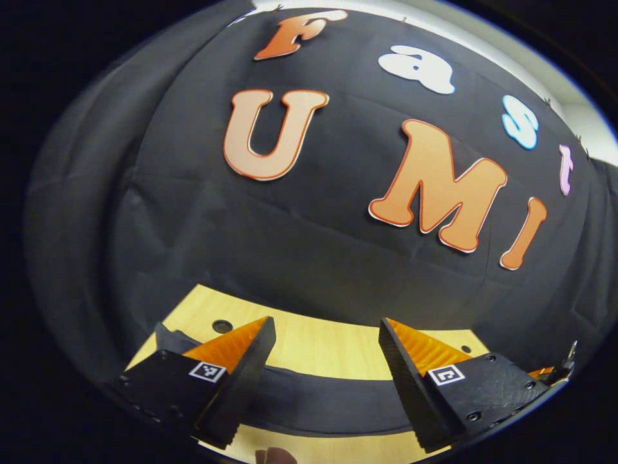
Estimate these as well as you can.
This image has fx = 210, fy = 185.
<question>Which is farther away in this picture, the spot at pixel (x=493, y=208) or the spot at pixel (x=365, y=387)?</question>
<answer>The spot at pixel (x=493, y=208).</answer>
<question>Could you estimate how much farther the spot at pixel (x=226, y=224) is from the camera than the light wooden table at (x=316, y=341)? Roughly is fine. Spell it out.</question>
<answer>One hundred fifty-one millimetres.</answer>
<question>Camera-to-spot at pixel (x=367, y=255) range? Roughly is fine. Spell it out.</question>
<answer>Five hundred forty-eight millimetres.</answer>
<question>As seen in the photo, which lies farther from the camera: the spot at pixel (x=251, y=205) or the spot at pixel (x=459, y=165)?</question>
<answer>The spot at pixel (x=251, y=205).</answer>
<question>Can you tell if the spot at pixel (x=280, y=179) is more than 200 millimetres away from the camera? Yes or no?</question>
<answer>Yes.</answer>
